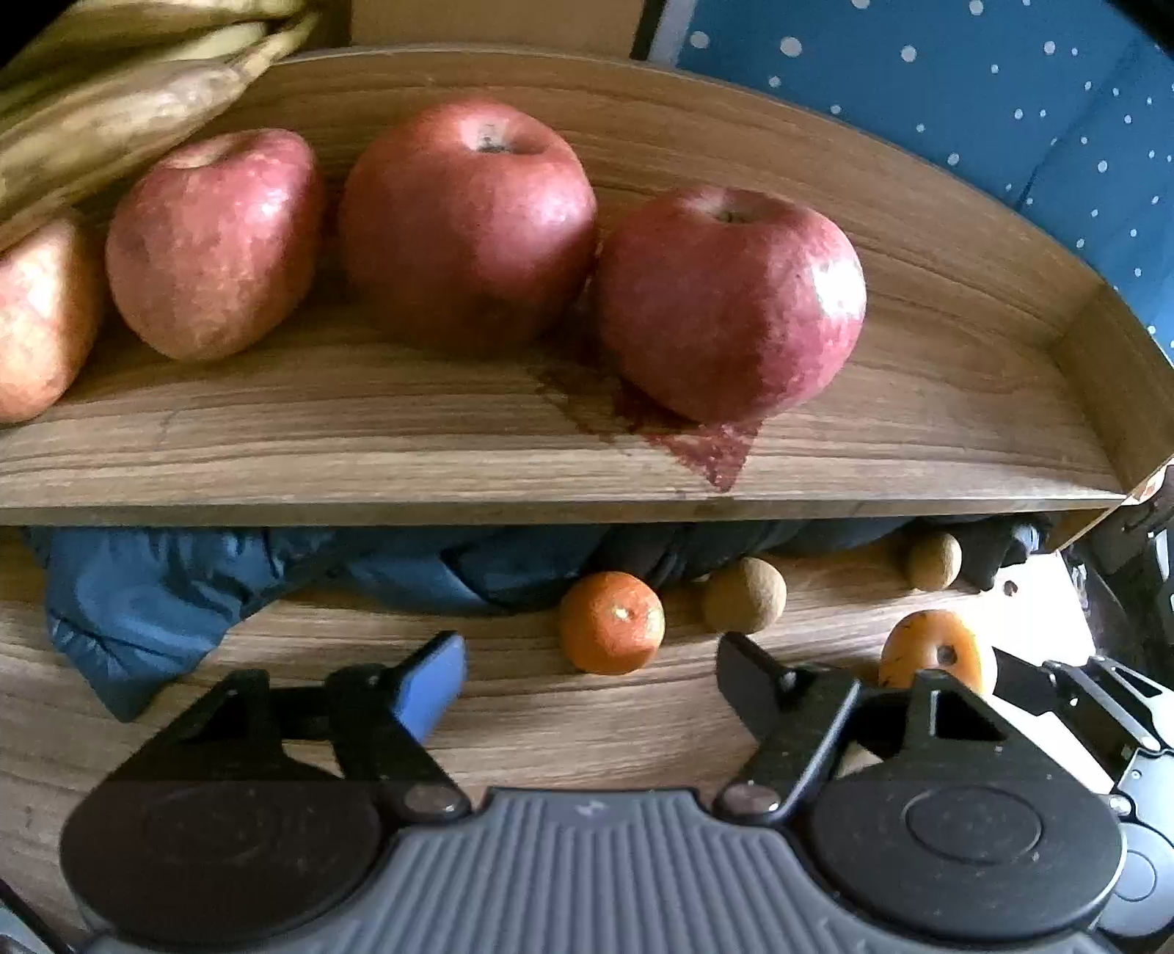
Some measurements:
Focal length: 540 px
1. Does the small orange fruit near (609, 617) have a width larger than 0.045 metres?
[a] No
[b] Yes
a
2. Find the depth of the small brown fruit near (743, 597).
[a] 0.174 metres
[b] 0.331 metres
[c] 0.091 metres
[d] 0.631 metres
a
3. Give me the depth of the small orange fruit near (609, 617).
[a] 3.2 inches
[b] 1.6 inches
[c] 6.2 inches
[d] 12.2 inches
c
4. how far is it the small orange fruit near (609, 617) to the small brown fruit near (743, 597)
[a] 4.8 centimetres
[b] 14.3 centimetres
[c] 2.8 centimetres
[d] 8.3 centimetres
a
